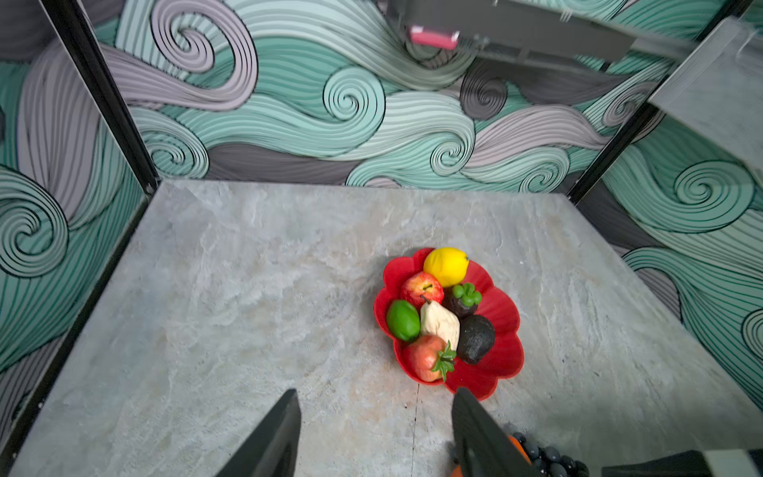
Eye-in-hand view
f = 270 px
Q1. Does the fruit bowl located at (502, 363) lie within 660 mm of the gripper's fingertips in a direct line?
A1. Yes

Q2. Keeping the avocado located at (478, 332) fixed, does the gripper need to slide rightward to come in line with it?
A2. Yes

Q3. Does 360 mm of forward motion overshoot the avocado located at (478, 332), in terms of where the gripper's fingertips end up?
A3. Yes

